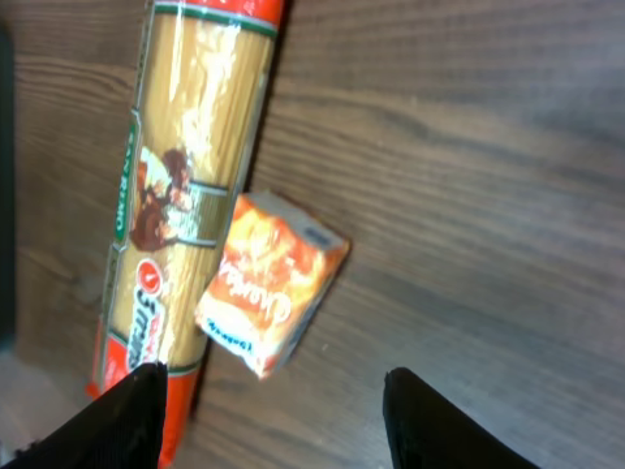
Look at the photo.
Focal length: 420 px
farther one between the spot at (225,357) and the spot at (225,22): the spot at (225,357)
greater camera distance (the spot at (538,375), the spot at (14,349)): the spot at (14,349)
the spot at (337,136) depth value: 19 cm
the spot at (188,171) depth from viewpoint: 20 cm
